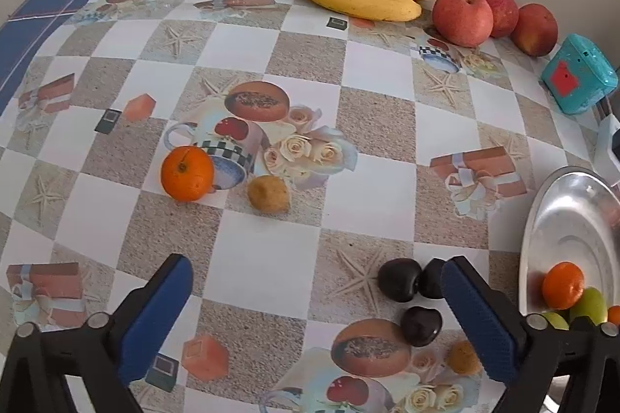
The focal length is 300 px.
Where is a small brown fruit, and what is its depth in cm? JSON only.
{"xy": [266, 191], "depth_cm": 18.2}
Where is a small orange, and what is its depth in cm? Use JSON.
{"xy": [556, 297], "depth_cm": 16.3}
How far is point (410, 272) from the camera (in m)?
0.17
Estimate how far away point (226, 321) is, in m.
0.16
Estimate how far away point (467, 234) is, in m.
0.20
